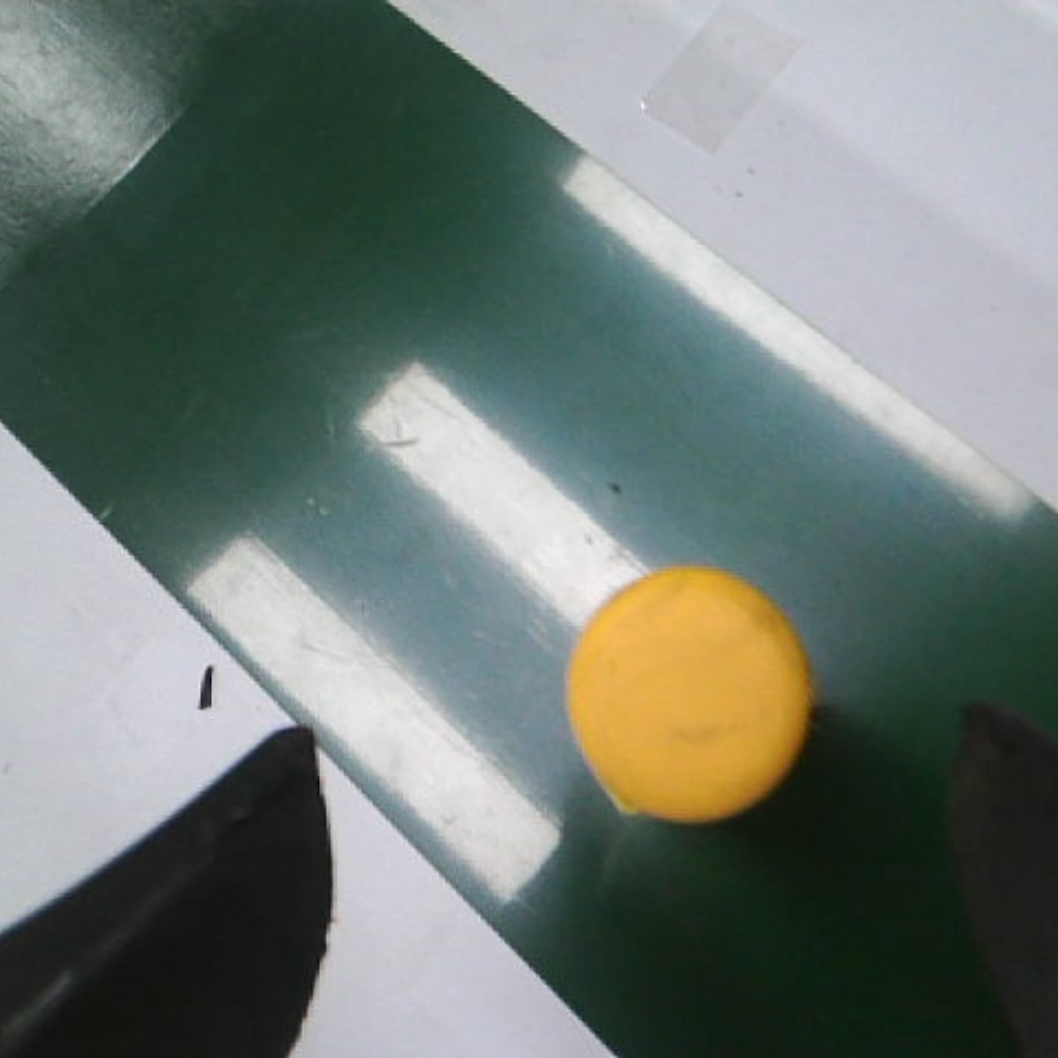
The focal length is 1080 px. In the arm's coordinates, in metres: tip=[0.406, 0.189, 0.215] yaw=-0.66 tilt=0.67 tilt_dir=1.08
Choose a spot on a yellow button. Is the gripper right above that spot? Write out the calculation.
Yellow button: at (688, 671)
Where the gripper would land: (687, 806)
Error right in the image ≈ 0.002 m
Error up in the image ≈ 0.019 m
Image right, in the arm's axes = (cos(yaw), sin(yaw)) = (cos(-0.66), sin(-0.66)) = (0.790, -0.613)
Image up, in the arm's axes = (-sin(yaw), cos(yaw)) = (0.613, 0.790)
Move = error right × image right + error up × image up = 0.002 × (0.790, -0.613) + 0.019 × (0.613, 0.790) = (0.013, 0.014) m
Target = tip + move = (0.406, 0.189) + (0.013, 0.014) = (0.419, 0.203) m
Distance to move = √(0.013² + 0.014²) = 0.019 m
Lined up (within 0.02 m)? 0.019 < 0.02, so yes
